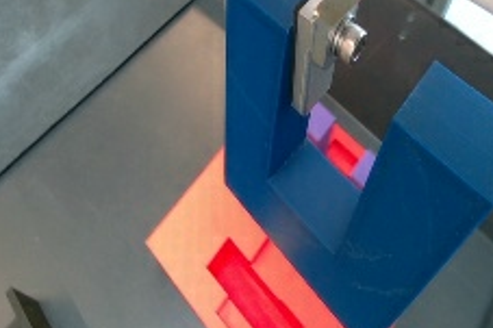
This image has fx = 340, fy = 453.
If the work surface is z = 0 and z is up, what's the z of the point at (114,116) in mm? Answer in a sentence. It's 0 mm up.
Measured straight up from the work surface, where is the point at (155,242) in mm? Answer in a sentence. Its height is 54 mm.
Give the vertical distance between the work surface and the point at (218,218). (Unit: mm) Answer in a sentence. It's 54 mm up.
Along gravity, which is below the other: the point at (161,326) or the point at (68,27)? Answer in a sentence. It's the point at (161,326).
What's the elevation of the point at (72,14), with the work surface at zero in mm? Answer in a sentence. Its height is 61 mm.
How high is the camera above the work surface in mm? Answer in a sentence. It's 408 mm up.
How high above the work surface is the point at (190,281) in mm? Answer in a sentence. Its height is 54 mm.
